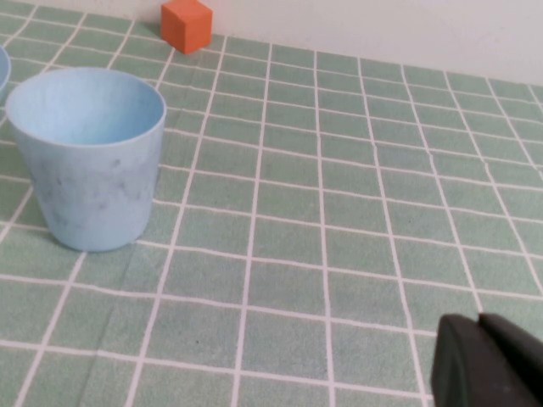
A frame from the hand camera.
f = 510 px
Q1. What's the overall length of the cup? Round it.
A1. 0.11m.

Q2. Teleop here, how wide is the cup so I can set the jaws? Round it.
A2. 0.07m.

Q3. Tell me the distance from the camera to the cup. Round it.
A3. 0.26m.

